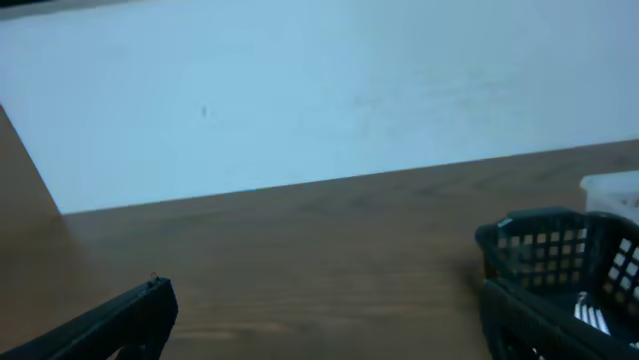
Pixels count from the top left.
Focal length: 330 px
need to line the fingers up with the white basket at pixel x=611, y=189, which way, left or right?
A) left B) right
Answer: B)
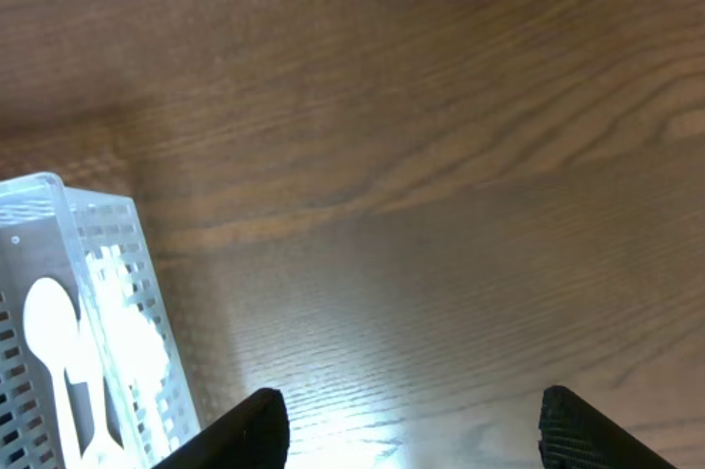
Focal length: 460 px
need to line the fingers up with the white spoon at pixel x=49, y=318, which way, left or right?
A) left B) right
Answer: A)
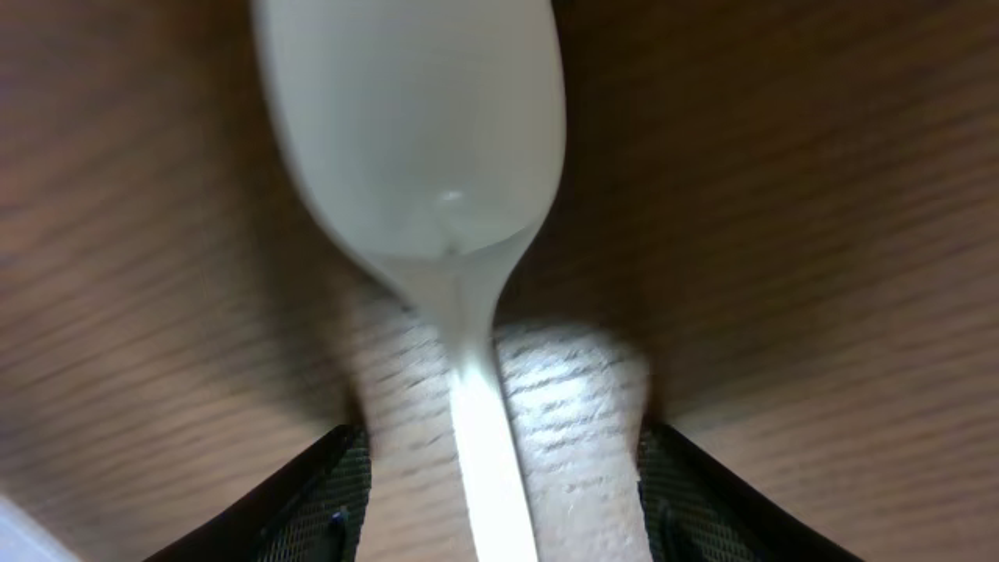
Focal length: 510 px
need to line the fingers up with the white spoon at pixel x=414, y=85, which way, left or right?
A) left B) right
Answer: A)
